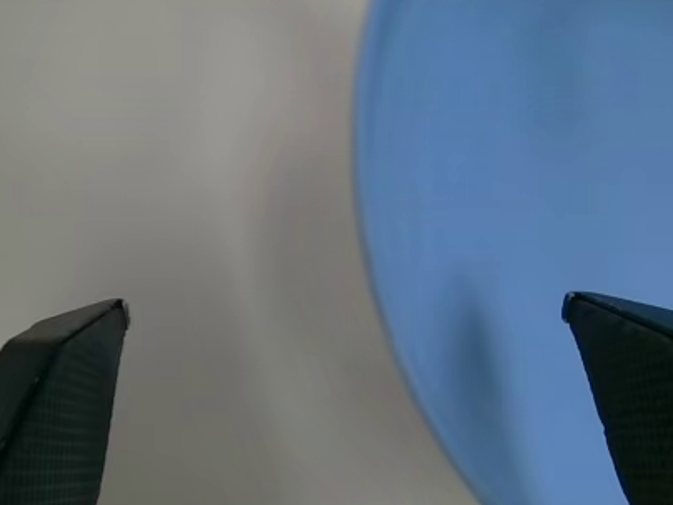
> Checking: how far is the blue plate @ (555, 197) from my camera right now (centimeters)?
14.6 cm.
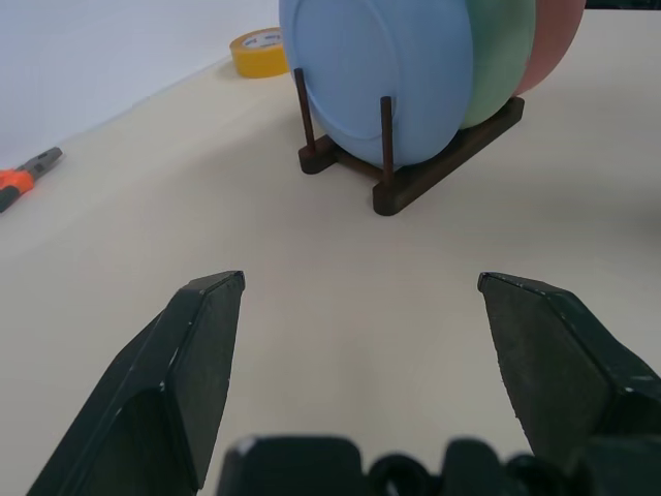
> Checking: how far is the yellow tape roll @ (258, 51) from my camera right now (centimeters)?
55.7 cm.
